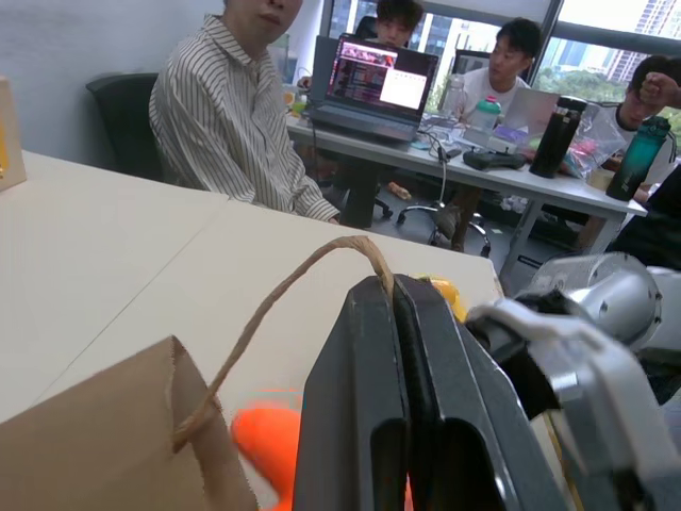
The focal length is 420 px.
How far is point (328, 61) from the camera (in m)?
1.265
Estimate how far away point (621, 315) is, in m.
0.250
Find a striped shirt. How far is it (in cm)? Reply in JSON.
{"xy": [216, 109], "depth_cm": 82.0}
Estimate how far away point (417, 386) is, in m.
0.064
